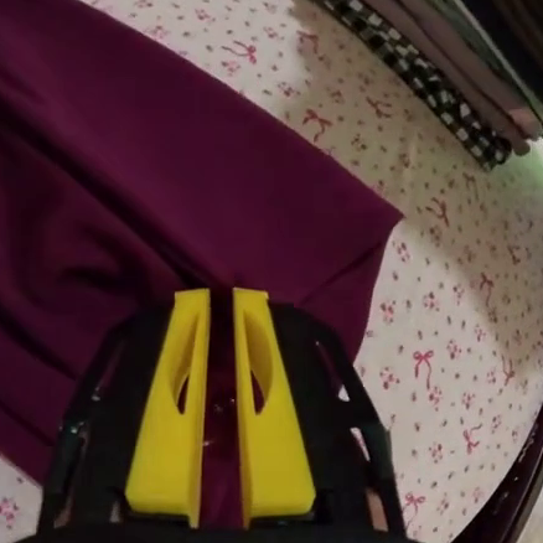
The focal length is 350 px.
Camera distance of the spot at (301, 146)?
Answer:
About 221 mm
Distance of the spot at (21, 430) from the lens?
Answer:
About 127 mm
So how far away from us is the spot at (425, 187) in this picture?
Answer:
About 301 mm
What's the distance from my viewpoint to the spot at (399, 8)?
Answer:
About 288 mm
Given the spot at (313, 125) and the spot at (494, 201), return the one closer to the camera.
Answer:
The spot at (313, 125)
